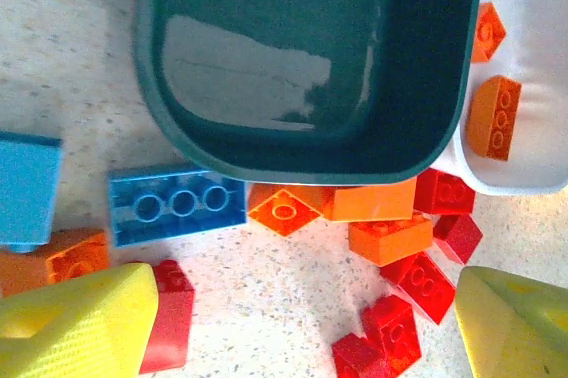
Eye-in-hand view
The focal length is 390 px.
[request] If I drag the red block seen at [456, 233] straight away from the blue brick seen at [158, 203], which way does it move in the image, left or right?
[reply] right
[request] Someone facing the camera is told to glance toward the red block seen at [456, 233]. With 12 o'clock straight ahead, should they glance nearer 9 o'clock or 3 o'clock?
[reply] 9 o'clock
